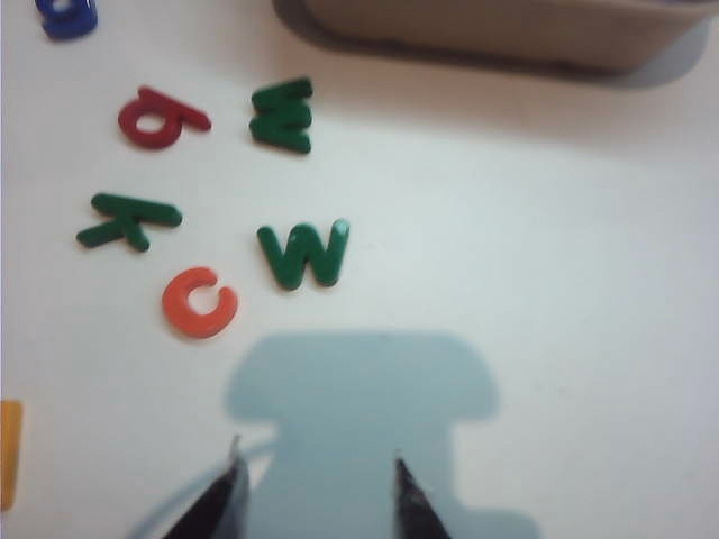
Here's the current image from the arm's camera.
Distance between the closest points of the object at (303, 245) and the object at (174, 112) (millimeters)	50
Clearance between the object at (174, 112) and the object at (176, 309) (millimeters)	53
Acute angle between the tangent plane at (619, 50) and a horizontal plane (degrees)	71
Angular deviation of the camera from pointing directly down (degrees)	22
